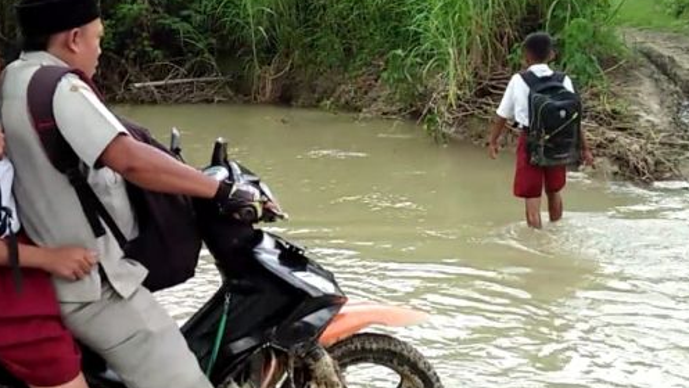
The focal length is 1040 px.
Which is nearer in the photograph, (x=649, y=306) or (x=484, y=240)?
(x=649, y=306)

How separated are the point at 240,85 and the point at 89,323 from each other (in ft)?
34.4

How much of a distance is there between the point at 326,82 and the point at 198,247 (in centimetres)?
939

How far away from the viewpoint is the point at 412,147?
1014cm

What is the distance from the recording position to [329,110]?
12.2m

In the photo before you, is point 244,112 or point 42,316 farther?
point 244,112

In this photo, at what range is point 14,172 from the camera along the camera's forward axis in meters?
2.90

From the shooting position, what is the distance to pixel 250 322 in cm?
330

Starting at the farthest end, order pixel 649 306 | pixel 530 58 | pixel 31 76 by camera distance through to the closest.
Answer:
pixel 530 58, pixel 649 306, pixel 31 76

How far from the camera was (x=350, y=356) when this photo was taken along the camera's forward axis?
11.8ft

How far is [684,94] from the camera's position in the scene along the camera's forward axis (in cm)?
1184

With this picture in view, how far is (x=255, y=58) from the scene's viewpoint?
12953mm

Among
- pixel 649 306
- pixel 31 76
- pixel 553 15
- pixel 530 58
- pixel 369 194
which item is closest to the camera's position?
pixel 31 76

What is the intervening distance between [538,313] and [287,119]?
644 centimetres

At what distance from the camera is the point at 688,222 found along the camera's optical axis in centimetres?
766

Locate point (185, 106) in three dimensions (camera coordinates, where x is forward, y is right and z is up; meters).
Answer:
(12.96, -2.01, 1.11)

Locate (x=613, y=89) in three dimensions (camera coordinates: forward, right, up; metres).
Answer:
(10.75, 2.75, 1.08)

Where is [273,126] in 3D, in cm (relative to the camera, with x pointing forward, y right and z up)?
(1145, -79, 75)

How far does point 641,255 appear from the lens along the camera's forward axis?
686cm

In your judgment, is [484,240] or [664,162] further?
[664,162]

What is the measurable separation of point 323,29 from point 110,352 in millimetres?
9730

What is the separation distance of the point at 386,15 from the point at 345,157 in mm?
2596

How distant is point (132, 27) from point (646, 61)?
6.33 meters
